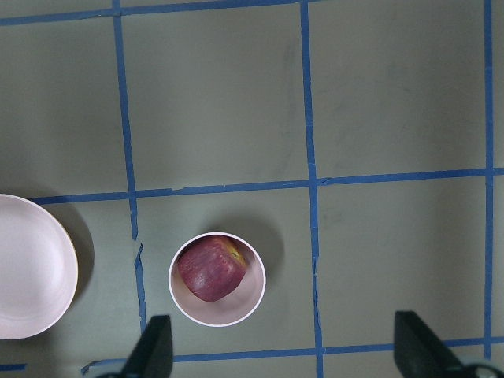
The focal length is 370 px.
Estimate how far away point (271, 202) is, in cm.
48.9
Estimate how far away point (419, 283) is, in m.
0.496
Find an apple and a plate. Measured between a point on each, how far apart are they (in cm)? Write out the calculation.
Apple: pixel (213, 265), depth ≈ 46.1 cm
Plate: pixel (39, 269), depth ≈ 49.6 cm
Offset in the image plane ≈ 24.0 cm
Depth offset = 49.6 − 46.1 = 3.5 cm
Straight-line distance = √(offset in the image plane² + depth offset²) = √(24.0² + 3.5²) = 24.3 cm
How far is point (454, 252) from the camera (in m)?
0.491
